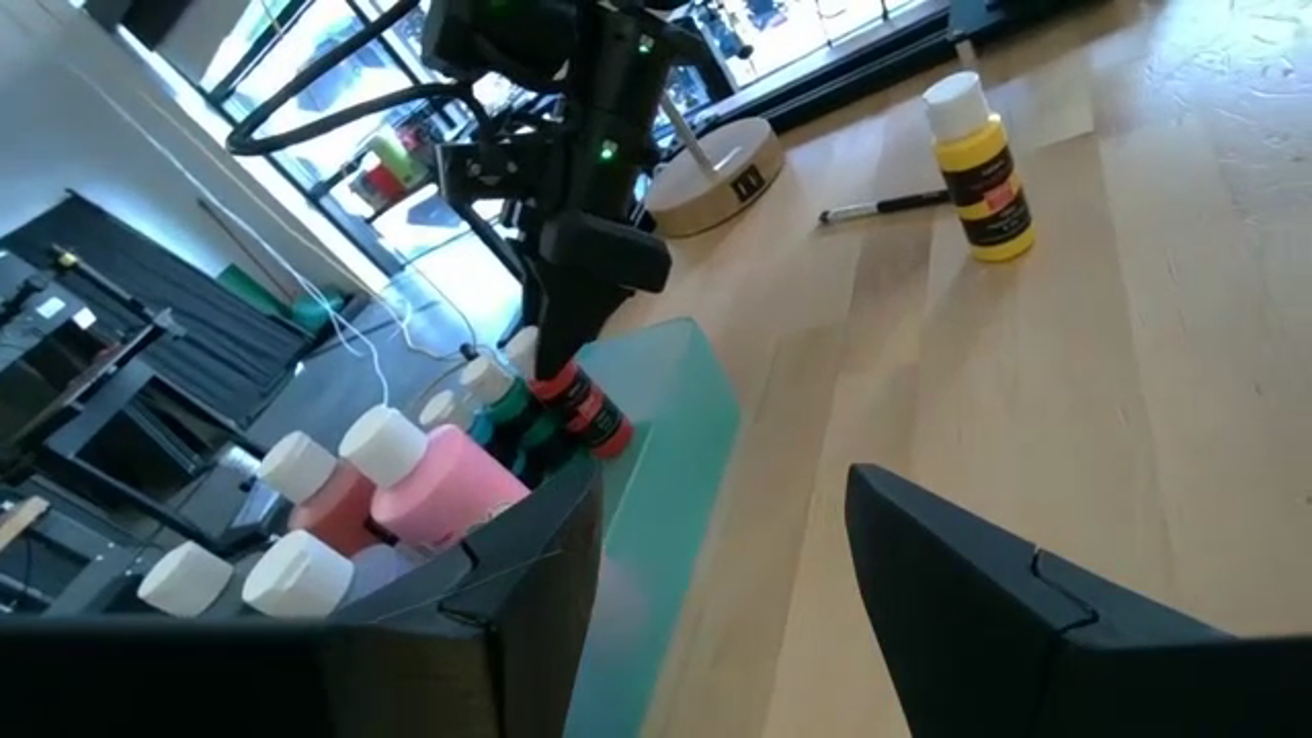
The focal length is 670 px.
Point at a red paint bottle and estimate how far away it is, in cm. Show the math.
Pixel: (570, 396)
Edge pixels: (516, 337), (622, 450)
Span in pixels = sqrt((622 - 516)^2 + (450 - 337)^2) = 155 px
True span: about 10.3 cm
Depth = focal length * true span / span in pixels = 670 * 10.3 / 155 = 44.5 cm
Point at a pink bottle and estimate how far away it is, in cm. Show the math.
Pixel: (443, 482)
Edge pixels: (381, 526), (462, 433)
Span in pixels = sqrt((462 - 381)^2 + (526 - 433)^2) = 123 px
True span: about 4.7 cm
Depth = focal length * true span / span in pixels = 670 * 4.7 / 123 = 25.6 cm
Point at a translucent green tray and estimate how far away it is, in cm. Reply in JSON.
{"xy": [648, 499], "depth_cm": 31.4}
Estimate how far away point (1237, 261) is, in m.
0.283
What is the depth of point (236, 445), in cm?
323.5
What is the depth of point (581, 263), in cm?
32.2
